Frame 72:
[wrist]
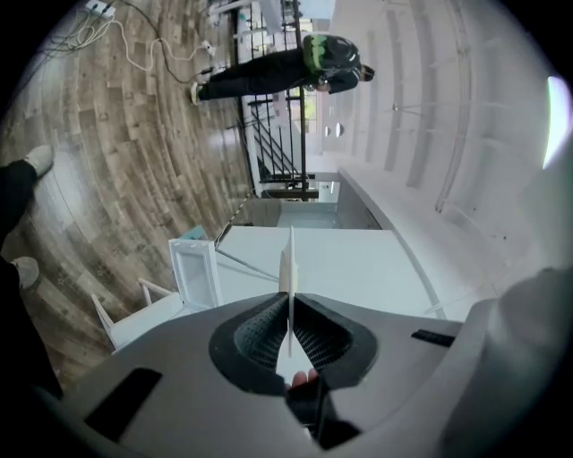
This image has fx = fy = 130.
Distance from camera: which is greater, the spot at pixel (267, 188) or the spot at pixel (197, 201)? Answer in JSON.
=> {"estimate": "spot at pixel (267, 188)"}
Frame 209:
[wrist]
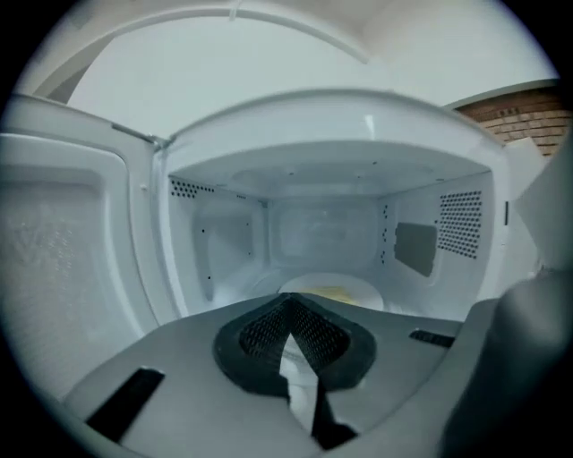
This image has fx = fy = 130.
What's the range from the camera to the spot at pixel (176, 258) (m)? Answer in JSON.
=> {"estimate_m": 0.10}
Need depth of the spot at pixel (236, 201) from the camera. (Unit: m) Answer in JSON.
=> {"estimate_m": 0.22}
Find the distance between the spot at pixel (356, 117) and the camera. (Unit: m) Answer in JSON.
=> {"estimate_m": 0.06}
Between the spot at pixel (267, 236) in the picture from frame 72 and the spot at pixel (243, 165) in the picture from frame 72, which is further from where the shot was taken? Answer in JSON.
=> {"estimate": "spot at pixel (243, 165) in the picture from frame 72"}
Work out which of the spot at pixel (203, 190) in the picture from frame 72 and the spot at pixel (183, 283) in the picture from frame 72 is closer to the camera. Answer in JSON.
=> {"estimate": "spot at pixel (183, 283) in the picture from frame 72"}
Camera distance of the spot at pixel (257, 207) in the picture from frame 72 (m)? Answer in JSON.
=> {"estimate_m": 2.78}
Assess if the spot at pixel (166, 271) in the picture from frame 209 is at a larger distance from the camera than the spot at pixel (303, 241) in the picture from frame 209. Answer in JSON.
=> {"estimate": false}
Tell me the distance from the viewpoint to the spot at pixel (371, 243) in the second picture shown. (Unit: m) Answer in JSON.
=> {"estimate_m": 0.33}
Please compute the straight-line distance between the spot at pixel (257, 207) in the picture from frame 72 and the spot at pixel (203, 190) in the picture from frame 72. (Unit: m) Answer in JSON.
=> {"estimate_m": 1.56}
